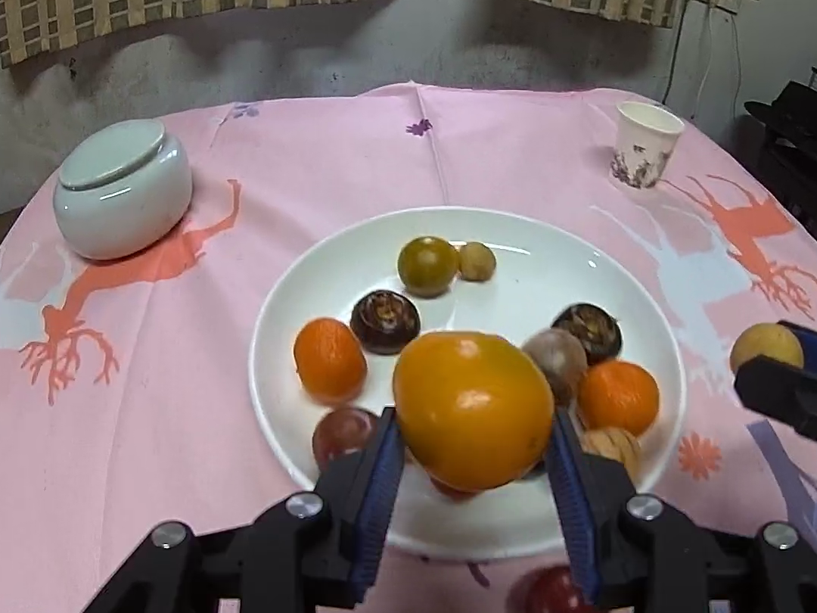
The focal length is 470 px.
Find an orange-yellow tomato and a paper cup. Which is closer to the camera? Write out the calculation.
Orange-yellow tomato: at (474, 405), depth ~ 9.7 cm
Paper cup: at (647, 135), depth ~ 40.7 cm
Depths: 9.7 < 40.7
Closer: orange-yellow tomato
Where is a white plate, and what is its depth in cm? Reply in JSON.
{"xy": [546, 272], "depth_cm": 34.3}
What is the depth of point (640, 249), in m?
0.391
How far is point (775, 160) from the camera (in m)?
1.081
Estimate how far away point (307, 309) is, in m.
0.281
